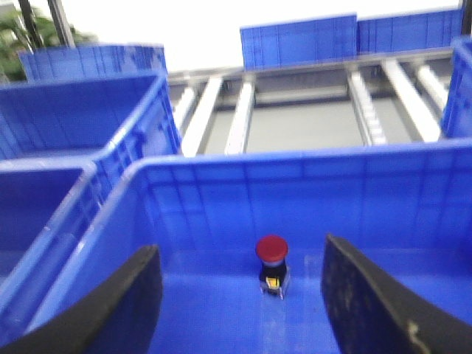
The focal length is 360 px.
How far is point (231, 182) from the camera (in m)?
0.457
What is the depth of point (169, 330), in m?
0.445
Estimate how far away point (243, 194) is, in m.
0.465
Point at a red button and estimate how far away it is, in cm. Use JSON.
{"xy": [273, 247], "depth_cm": 43.0}
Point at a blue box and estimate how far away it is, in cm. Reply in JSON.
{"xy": [325, 40], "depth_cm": 138.3}
